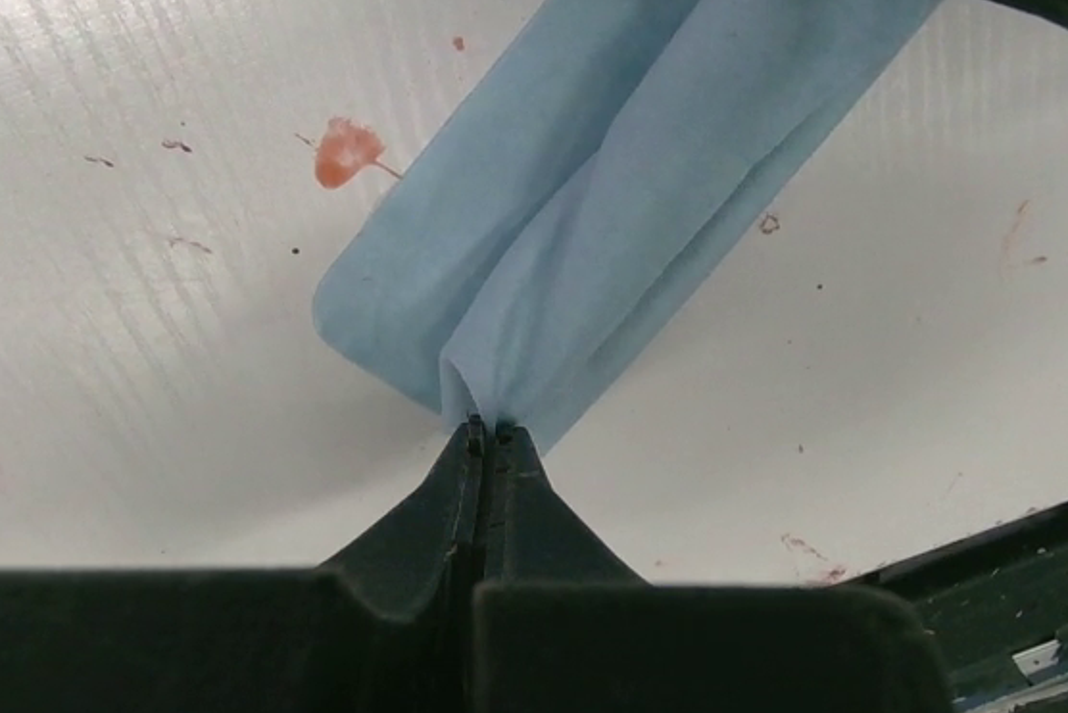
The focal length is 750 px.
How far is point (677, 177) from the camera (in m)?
0.133
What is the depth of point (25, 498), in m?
0.155
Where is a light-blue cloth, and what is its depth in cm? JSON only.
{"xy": [721, 25], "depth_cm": 12.2}
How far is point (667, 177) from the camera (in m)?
0.133
